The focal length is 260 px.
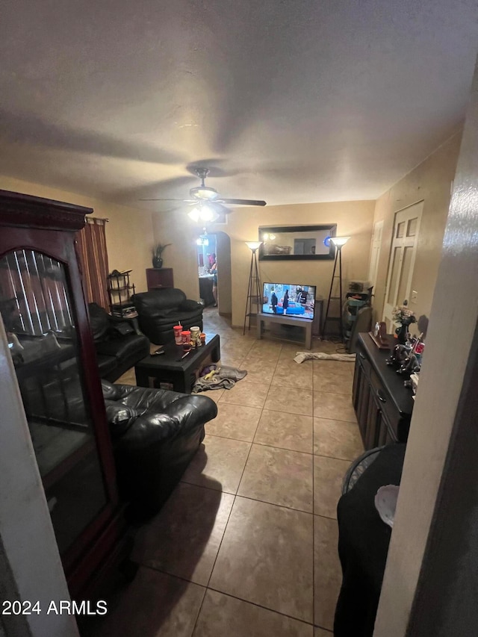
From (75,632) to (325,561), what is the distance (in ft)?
4.09

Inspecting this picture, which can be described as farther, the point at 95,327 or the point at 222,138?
the point at 95,327

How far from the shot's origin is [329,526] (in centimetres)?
159

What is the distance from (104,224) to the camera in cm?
422

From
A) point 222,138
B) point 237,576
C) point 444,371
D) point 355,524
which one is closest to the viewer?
point 444,371

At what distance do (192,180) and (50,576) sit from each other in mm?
3351

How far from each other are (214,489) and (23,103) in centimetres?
266

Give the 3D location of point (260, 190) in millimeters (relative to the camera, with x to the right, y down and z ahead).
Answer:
(293, -1768, 3533)

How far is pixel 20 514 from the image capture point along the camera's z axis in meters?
0.55

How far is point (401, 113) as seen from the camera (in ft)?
5.10

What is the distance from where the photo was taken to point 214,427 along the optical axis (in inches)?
97.2

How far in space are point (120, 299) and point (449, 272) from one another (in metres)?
4.97

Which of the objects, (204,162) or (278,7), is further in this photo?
(204,162)

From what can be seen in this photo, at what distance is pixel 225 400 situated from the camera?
2900 millimetres

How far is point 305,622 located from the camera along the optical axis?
1187 mm

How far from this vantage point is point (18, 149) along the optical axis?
6.87 feet

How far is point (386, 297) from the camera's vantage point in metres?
3.42

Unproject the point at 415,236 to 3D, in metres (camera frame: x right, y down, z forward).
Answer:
(1.76, -0.82, 2.56)

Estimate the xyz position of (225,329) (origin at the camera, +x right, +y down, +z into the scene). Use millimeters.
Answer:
(-278, 238, 5457)

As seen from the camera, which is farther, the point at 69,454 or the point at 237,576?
the point at 237,576

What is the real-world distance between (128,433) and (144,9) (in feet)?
5.79

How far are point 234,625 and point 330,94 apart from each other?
2656mm

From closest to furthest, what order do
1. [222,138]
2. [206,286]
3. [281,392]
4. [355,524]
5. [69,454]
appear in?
1. [355,524]
2. [69,454]
3. [222,138]
4. [281,392]
5. [206,286]
